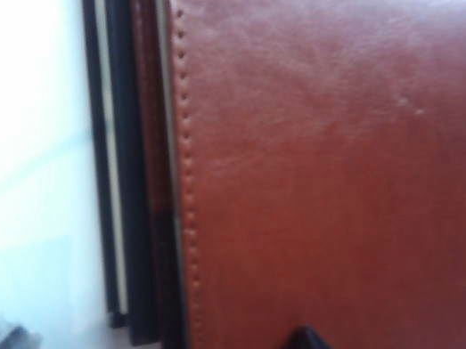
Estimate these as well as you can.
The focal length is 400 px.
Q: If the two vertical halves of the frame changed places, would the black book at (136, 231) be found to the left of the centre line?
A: no
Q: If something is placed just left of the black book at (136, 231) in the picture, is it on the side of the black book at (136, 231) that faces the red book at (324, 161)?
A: no
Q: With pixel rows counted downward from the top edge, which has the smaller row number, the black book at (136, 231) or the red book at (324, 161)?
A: the red book
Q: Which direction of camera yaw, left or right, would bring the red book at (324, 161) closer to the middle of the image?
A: right
